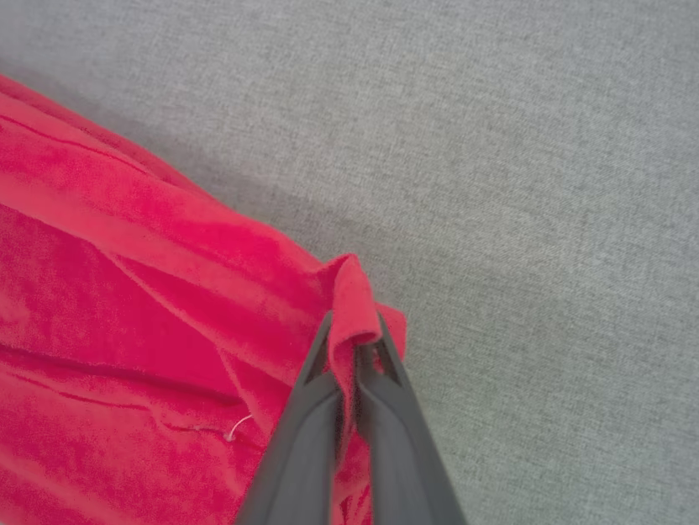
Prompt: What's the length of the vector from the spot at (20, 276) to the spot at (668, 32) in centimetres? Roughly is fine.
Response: 32 cm

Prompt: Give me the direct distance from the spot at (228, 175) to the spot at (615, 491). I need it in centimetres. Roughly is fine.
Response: 21 cm

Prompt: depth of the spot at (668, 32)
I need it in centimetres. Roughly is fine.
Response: 19 cm

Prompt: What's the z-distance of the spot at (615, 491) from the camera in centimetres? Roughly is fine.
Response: 16 cm

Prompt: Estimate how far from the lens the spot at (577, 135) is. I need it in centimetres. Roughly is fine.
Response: 18 cm

